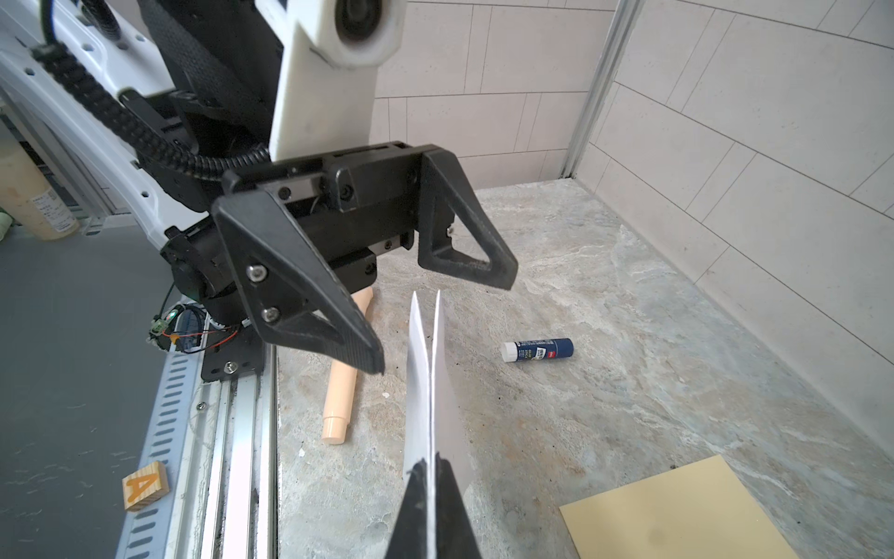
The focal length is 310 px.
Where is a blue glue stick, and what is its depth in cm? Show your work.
Position in the image: (554, 348)
Opposite edges: (500, 352), (573, 347)
Span in the image = sqrt((573 - 500)**2 + (352 - 347)**2) = 73 px
True span ~ 10.3 cm
Depth = focal length * true span / span in the image = 310 * 10.3 / 73 = 43.7 cm
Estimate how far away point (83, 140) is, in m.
0.271
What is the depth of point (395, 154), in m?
0.154
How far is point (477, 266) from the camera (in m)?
0.159
